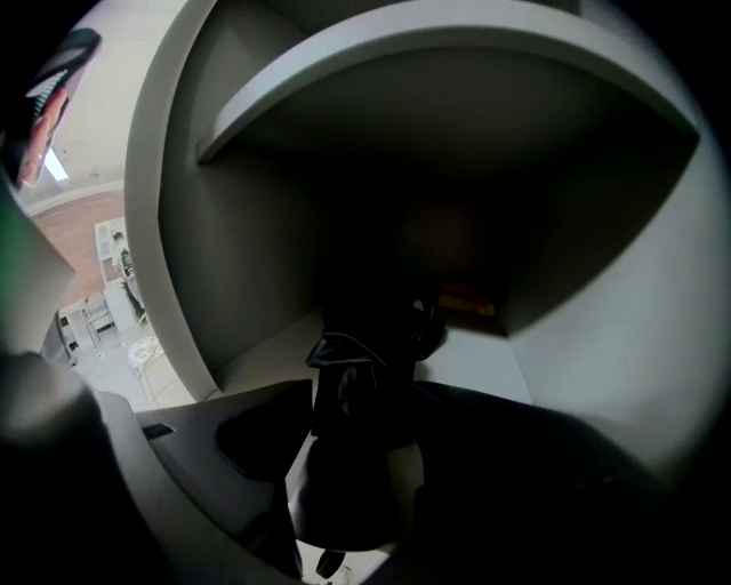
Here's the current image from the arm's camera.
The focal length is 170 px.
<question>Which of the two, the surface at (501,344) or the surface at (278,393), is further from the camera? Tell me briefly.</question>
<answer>The surface at (501,344), it's more distant.</answer>
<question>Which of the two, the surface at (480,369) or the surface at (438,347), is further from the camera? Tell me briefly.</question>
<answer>The surface at (438,347), it's more distant.</answer>
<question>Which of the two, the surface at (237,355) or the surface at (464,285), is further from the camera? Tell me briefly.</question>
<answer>The surface at (464,285), it's more distant.</answer>
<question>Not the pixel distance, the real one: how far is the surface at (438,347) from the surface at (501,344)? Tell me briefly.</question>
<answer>9.4 centimeters or so.</answer>
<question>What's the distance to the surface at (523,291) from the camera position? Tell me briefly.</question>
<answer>Estimated at 17.6 centimeters.</answer>
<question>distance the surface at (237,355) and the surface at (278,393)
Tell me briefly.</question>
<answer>Best guess: 13.9 centimeters.</answer>
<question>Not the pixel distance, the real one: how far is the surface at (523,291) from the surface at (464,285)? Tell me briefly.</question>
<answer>I get 13.4 centimeters.</answer>
